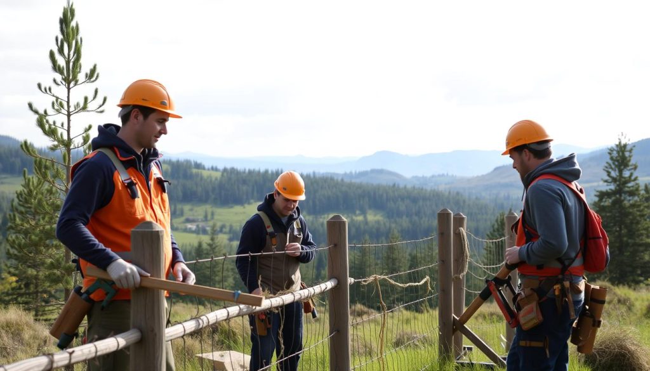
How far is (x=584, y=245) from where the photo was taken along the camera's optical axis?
13.7 ft

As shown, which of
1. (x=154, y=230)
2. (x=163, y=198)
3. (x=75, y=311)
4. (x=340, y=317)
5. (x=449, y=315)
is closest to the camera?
(x=154, y=230)

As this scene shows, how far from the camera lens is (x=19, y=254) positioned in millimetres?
25031

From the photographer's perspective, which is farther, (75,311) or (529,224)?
(529,224)

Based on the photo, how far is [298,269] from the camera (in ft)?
17.1

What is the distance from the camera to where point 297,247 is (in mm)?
4891

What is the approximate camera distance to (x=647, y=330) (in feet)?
30.7

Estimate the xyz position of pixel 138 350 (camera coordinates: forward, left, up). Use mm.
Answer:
(2598, 809, -714)

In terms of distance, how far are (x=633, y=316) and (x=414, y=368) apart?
24.5 ft

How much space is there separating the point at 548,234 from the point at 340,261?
1581 mm

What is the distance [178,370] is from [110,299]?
162 inches

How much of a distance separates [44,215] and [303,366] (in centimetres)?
1674

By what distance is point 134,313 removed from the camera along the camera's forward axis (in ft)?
8.62

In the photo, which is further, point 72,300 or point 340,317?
point 340,317

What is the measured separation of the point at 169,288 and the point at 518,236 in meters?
2.72

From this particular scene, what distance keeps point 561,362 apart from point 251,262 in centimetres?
255

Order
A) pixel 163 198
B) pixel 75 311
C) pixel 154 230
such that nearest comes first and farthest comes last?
1. pixel 154 230
2. pixel 75 311
3. pixel 163 198

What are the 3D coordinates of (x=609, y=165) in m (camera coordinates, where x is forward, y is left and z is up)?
(36.56, -17.31, 1.20)

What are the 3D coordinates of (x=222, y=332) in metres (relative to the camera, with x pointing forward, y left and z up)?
(9.24, 1.58, -2.27)

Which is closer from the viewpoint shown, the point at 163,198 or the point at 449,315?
the point at 163,198

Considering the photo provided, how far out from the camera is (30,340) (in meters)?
9.77

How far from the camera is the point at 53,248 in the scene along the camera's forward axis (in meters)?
22.7

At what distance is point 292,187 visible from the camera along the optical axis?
5117 millimetres
